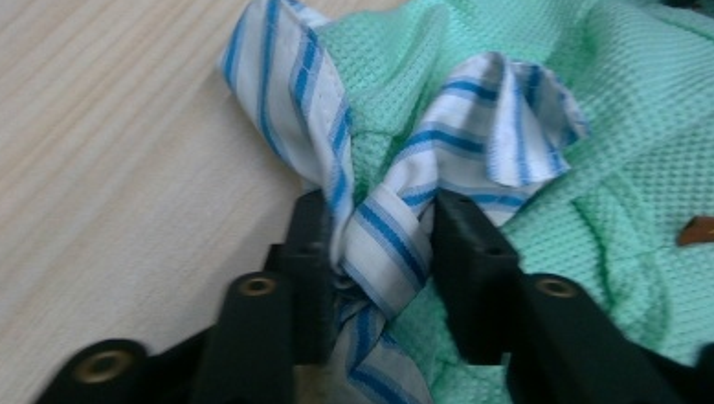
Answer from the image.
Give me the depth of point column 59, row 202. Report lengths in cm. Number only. 10.8
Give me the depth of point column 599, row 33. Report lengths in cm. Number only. 11.7
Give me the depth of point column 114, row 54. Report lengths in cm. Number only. 12.2
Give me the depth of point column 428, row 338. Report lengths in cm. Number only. 8.9
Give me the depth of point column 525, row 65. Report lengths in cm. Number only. 10.1
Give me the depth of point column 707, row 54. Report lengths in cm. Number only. 12.4
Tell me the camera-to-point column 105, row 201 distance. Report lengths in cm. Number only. 11.0
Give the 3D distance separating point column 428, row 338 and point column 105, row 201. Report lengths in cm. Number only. 9.4
